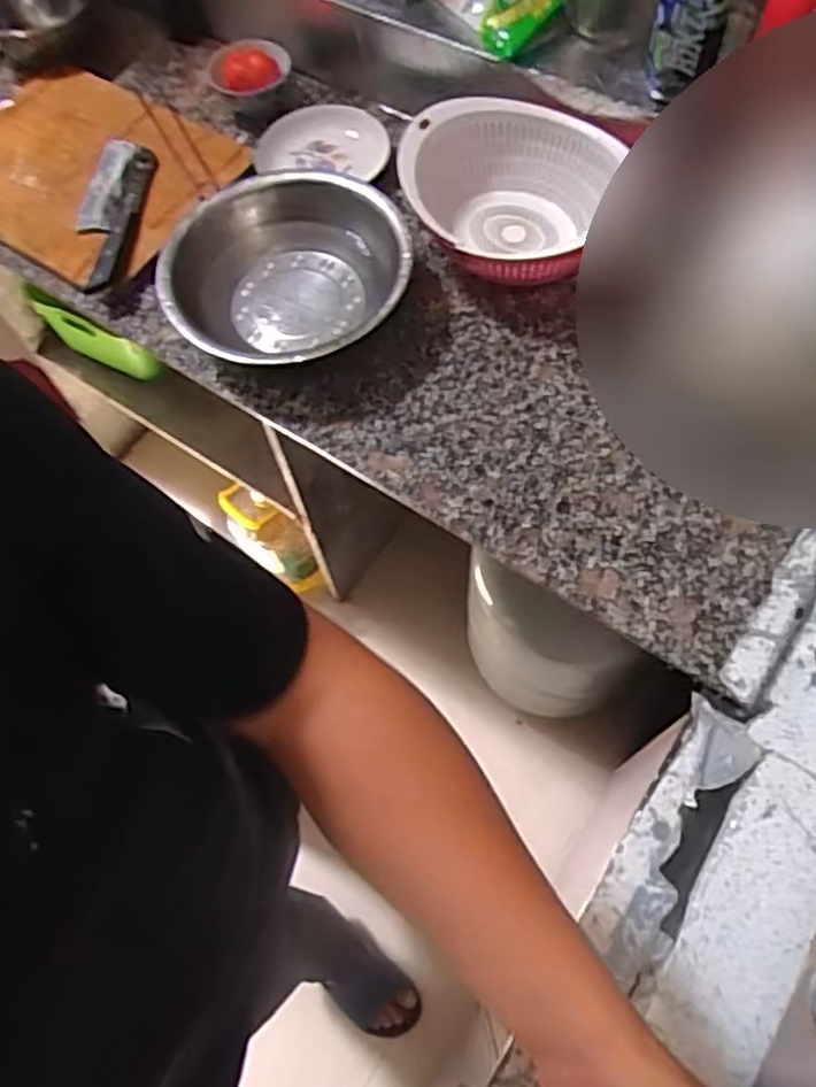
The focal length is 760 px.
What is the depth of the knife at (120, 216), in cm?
96.2
